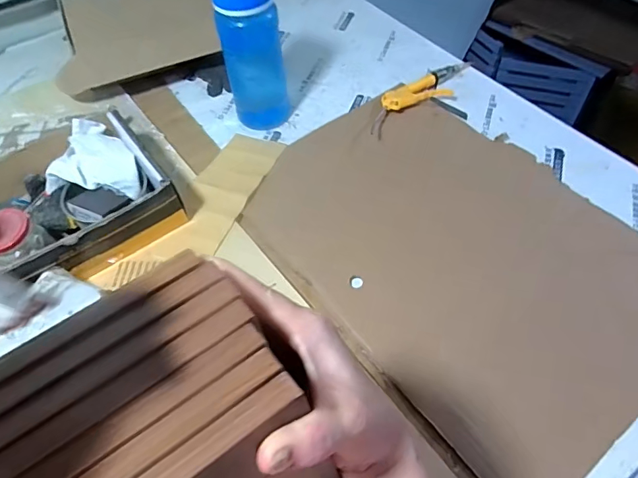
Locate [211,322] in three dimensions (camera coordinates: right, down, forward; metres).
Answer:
(-0.054, 0.042, 0.229)

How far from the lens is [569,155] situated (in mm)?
795

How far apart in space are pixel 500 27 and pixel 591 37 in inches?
11.57

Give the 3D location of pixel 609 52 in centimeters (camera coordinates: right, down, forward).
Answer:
(95.3, -61.2, 149.5)

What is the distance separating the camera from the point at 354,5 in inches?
45.01

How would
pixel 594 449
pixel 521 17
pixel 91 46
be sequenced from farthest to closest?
pixel 521 17 → pixel 91 46 → pixel 594 449

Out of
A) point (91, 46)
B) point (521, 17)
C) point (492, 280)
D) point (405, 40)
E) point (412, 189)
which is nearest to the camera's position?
point (492, 280)

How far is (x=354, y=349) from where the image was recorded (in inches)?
23.14

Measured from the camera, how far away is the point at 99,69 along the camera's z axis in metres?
0.935

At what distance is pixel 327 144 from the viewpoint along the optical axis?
834 mm

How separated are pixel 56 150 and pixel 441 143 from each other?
2.122 ft

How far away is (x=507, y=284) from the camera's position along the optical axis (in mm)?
641

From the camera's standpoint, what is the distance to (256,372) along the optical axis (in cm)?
21.1

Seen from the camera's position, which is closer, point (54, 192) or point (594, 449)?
point (594, 449)

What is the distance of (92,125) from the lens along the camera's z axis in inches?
29.36

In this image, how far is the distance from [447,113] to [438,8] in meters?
0.730

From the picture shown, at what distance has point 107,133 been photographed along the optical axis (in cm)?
75.8

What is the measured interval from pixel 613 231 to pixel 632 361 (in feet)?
0.635

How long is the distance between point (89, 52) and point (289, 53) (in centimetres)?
40.5

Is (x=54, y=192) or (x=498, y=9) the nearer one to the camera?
(x=54, y=192)

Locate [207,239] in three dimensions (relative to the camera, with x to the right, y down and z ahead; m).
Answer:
(-0.168, 0.000, 0.693)

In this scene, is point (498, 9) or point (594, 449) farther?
point (498, 9)

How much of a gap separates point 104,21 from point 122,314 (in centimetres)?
88.8
